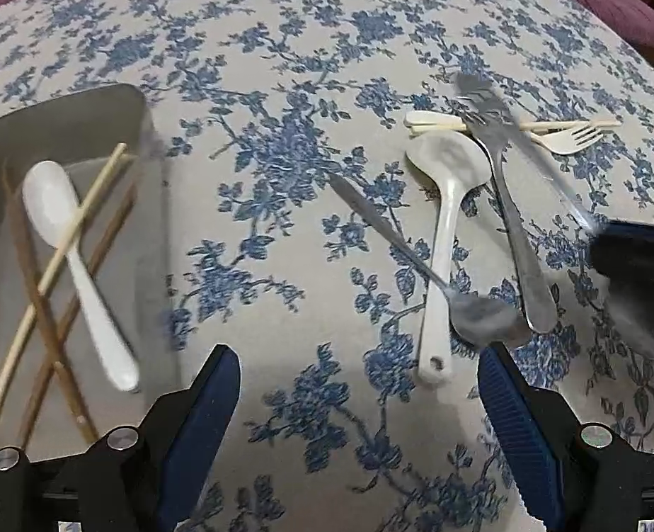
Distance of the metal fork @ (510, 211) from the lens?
0.239m.
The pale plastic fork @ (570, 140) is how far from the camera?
0.280m.
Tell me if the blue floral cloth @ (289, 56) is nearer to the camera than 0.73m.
Yes.
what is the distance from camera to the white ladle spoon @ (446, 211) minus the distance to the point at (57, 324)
0.037m.
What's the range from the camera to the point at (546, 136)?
0.286m.
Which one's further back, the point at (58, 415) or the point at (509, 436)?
The point at (58, 415).
